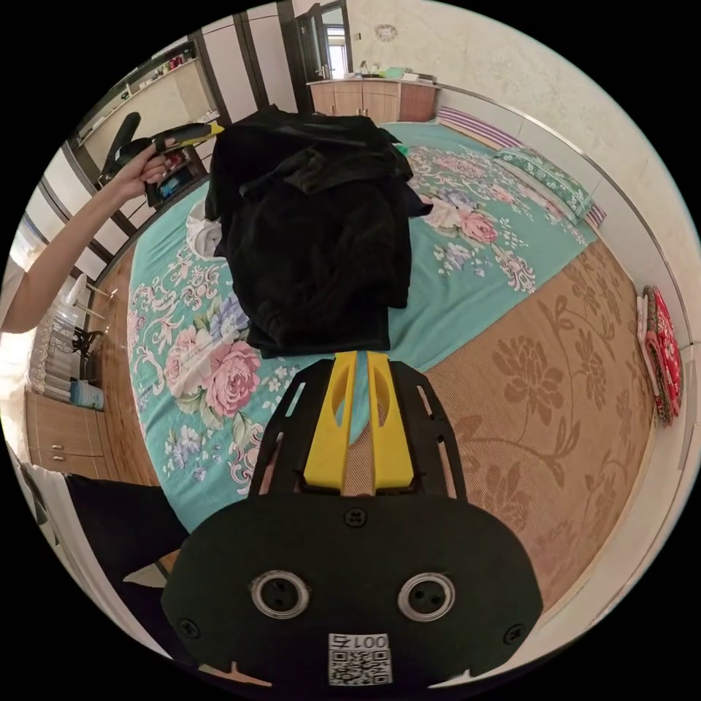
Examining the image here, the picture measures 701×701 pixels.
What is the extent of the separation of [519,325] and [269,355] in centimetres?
66.1

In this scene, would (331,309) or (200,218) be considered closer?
(331,309)

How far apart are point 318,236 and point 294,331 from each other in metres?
0.264

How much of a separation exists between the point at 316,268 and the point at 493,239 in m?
0.613

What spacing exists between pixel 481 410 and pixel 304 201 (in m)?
0.713

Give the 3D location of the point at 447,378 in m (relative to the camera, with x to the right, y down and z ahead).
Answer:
(0.215, 0.048, 0.428)

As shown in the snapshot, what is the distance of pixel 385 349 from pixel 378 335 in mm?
34

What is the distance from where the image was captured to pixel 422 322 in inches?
18.08

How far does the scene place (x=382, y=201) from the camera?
46.9cm

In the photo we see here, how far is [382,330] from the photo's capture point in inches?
17.19

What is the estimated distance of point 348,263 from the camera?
1.187 feet

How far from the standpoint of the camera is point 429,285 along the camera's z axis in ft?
1.591

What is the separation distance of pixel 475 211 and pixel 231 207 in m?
0.902

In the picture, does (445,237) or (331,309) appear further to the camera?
(445,237)

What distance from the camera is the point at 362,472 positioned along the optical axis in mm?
375

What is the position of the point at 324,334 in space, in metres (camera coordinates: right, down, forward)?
(-0.056, -0.046, 0.405)

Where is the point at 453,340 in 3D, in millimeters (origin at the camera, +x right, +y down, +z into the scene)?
(239, -39, 447)

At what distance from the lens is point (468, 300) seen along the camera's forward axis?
470mm

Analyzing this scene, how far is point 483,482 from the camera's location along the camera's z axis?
14.08 inches

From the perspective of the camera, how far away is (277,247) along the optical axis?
45.0cm

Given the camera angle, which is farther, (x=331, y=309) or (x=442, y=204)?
(x=442, y=204)
